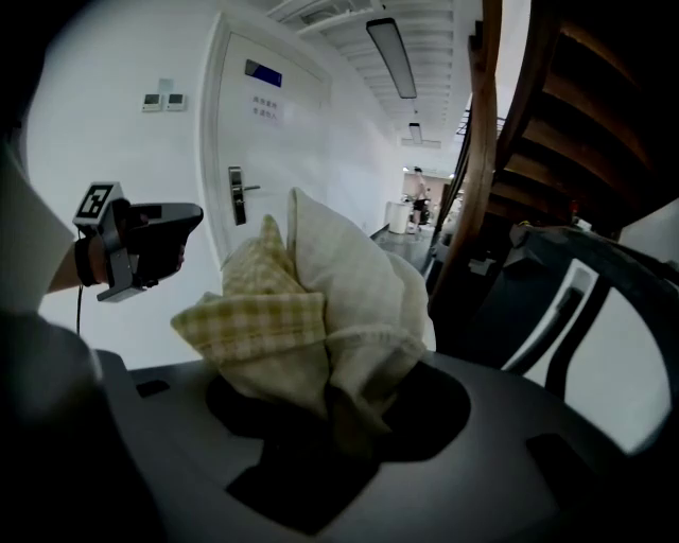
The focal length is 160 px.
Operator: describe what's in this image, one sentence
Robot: A wrist or gripper camera view of a bunched-up pale and yellow-checked cloth in front of the gripper, with a hand-held device on the left, a white wall and door behind, and a hallway and dark wooden stairs toward the right.
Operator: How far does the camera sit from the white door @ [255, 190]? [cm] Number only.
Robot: 89.8
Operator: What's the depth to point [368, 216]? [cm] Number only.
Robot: 287.7
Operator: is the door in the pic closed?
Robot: Yes, the door is shut.
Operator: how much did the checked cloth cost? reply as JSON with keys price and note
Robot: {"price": null, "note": "can't tell the cloth's price from a photo"}
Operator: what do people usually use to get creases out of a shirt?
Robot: An iron or a steamer.
